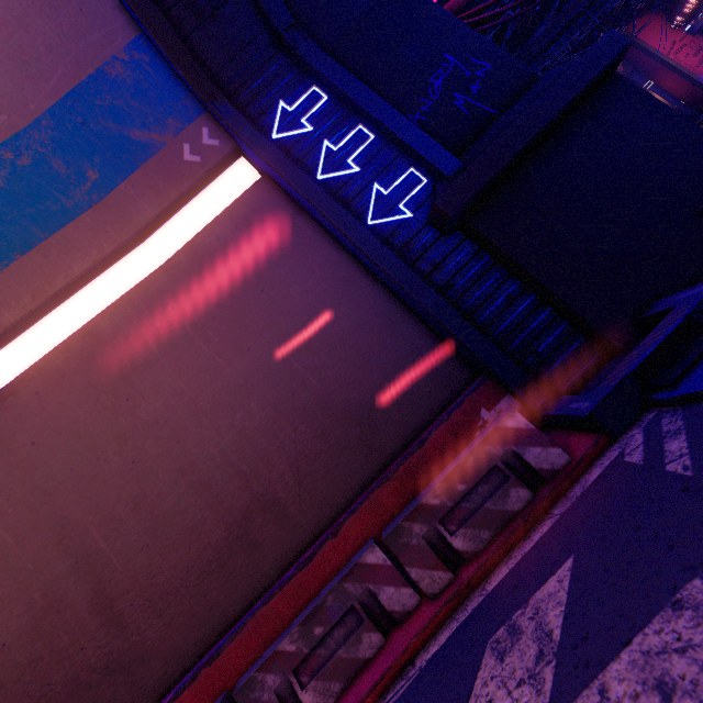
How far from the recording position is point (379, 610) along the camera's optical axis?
4594 millimetres

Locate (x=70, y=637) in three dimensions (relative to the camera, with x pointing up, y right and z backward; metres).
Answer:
(-4.73, -4.63, -5.80)

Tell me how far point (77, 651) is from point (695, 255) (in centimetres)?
1196

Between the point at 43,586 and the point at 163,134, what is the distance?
8.77 meters

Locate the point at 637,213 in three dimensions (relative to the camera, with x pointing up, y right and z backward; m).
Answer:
(2.31, 4.80, -5.89)

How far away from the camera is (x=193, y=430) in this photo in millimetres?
6762

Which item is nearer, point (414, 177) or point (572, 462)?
point (572, 462)

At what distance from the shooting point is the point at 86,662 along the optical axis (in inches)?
225

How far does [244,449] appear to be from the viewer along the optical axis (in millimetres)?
6664

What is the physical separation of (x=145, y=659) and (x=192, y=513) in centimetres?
226

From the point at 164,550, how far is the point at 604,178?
10.1 meters

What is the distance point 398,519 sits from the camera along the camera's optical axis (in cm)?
478

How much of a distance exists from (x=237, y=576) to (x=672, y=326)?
7.51 m

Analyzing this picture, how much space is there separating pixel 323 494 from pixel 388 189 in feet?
19.5

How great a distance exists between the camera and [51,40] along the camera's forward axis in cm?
609

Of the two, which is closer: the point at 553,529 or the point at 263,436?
the point at 553,529

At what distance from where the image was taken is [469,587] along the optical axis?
407cm

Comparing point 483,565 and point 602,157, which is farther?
point 602,157

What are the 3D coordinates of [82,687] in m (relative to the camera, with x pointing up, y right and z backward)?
(-5.36, -4.29, -5.62)

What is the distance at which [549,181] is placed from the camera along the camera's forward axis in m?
6.15

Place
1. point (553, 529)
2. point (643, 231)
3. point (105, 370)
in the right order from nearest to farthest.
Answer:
point (553, 529)
point (643, 231)
point (105, 370)

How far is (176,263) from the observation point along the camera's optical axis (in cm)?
757

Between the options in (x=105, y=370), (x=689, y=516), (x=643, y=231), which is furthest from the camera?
(x=105, y=370)
